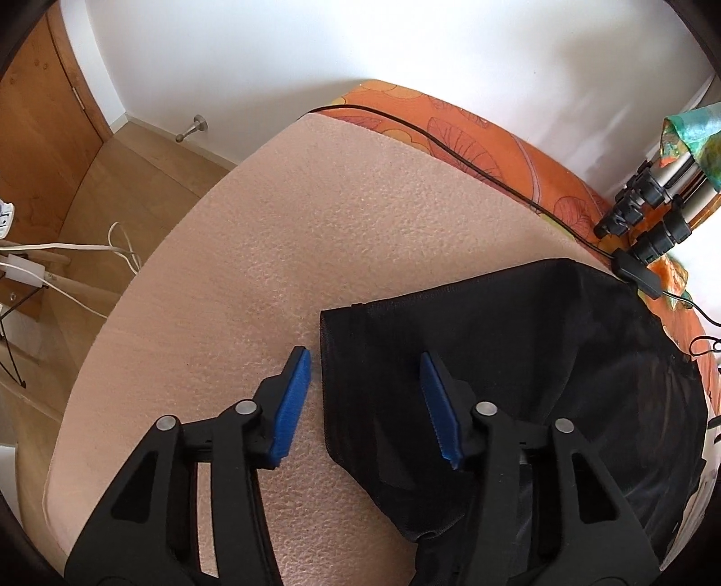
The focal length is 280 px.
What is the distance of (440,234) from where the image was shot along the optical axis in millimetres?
177

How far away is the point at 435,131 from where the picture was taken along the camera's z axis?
217 millimetres

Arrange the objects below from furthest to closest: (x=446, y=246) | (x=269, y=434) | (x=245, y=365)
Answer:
(x=446, y=246) > (x=245, y=365) > (x=269, y=434)

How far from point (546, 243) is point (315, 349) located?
181 mm

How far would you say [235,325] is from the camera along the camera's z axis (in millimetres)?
147

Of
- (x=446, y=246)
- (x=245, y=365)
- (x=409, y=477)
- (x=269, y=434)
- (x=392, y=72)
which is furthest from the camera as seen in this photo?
(x=392, y=72)

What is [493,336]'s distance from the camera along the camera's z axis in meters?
0.137

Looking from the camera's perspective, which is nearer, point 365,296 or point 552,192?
point 365,296

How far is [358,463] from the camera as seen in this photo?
0.110m

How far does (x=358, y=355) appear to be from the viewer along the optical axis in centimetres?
12.8

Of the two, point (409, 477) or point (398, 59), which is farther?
point (398, 59)

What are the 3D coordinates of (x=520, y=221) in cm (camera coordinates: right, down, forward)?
(12.0, -5.0, 18.2)

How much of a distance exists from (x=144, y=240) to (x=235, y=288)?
69.7 centimetres

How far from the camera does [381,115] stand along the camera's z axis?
0.732 feet

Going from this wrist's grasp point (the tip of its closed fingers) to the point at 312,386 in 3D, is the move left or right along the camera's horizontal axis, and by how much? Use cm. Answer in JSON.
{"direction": "left", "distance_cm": 2.5}

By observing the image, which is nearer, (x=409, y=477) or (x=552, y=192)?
(x=409, y=477)

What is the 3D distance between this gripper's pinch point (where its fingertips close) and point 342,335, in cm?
1.7

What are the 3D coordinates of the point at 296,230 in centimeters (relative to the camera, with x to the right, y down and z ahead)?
(-4.2, -3.6, 17.2)

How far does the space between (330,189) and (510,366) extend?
16.2 cm

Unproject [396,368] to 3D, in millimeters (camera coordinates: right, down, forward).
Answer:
(16, 38, 124)

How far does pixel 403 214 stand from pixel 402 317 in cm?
7.9

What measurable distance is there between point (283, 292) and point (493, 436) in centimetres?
13.1

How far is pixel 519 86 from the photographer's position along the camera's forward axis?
0.570ft

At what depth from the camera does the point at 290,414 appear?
82mm

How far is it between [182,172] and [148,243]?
9.74 inches

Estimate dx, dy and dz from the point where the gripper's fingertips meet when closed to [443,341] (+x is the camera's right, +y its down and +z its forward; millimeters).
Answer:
(39, -9, 4)

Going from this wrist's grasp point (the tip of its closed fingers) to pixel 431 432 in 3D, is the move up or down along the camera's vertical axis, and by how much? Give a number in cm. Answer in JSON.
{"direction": "down", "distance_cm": 3.1}
